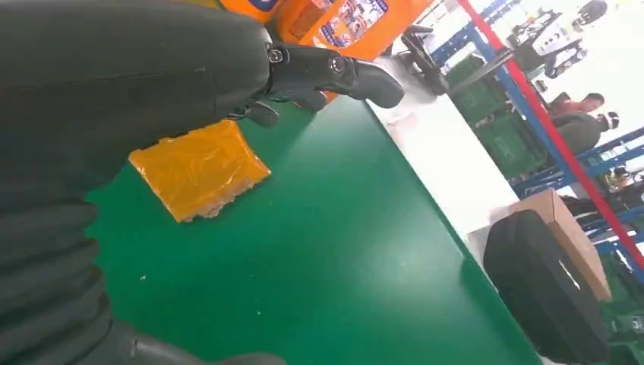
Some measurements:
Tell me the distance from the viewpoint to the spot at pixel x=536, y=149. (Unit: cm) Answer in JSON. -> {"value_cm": 190.1}
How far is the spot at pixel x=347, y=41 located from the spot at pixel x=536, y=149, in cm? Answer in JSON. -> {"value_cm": 192.8}
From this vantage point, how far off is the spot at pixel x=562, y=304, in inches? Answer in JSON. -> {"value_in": 22.3}
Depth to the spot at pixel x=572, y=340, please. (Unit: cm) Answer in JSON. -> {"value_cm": 55.9}
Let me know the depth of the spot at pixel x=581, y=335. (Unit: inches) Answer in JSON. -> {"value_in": 22.0}
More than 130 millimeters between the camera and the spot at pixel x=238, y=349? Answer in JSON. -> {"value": true}
